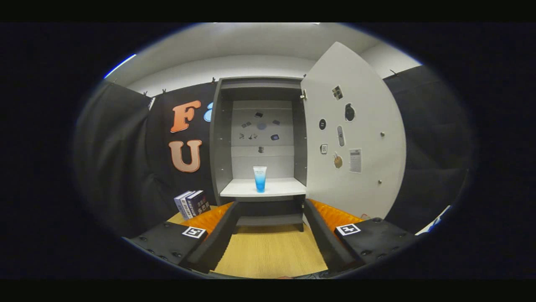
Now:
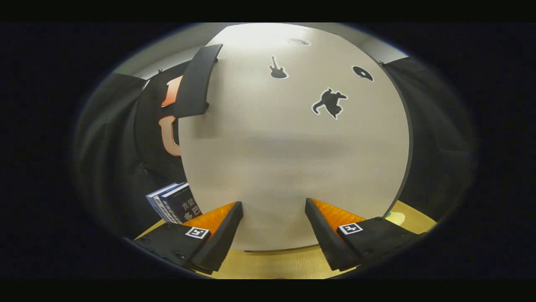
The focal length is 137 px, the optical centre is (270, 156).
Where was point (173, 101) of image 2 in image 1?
[181, 128]
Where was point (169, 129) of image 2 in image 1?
[178, 151]
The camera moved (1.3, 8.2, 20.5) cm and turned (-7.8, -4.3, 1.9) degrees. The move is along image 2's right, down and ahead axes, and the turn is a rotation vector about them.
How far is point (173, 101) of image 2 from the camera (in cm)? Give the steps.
In image 1: (181, 128)
Lens distortion: too large to triangulate
Estimated depth ~ 70.4 cm
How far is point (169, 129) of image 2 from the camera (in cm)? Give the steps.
In image 1: (178, 151)
Lens distortion: too large to triangulate
Estimated depth ~ 72.9 cm
